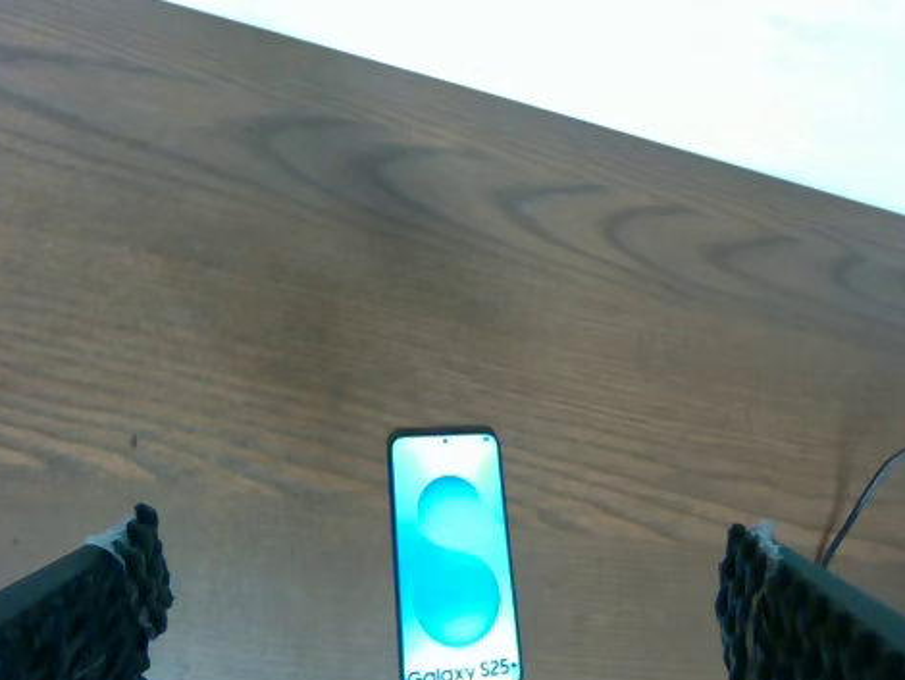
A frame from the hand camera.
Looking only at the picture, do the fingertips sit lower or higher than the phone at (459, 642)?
higher
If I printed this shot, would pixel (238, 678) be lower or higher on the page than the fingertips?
lower
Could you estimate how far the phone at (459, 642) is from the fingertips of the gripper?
~316 millimetres
